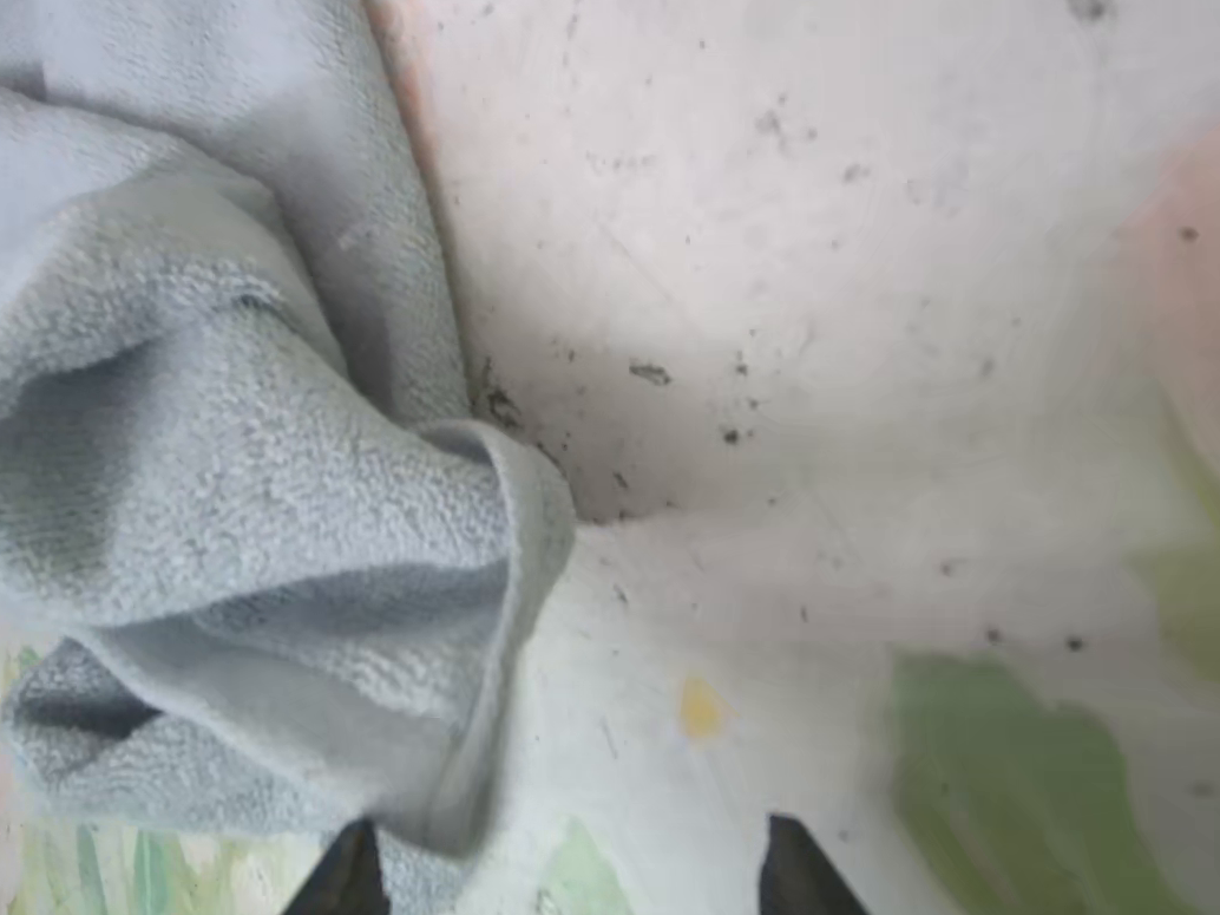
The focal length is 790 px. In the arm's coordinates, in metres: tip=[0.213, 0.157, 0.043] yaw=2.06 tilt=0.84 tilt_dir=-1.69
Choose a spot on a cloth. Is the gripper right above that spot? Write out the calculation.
Cloth: pixel (146, 433)
Where the gripper would land: (713, 762)
Error right in the image ≈ -0.065 m
Error up in the image ≈ 0.046 m
Image right, in the arm's axes = (cos(yaw), sin(yaw)) = (cos(2.06), sin(2.06)) = (-0.470, 0.883)
Image up, in the arm's axes = (-sin(yaw), cos(yaw)) = (-0.883, -0.470)
Move = error right * image right + error up * image up = -0.065 * (-0.470, 0.883) + 0.046 * (-0.883, -0.470) = (-0.010, -0.079) m
Target = tip + move = (0.213, 0.157) + (-0.010, -0.079) = (0.203, 0.078) m
Length of the move = sqrt((-0.010)^2 + (-0.079)^2) = 0.080 m
Lined up (within 0.02 m)? 0.080 >= 0.02, so no
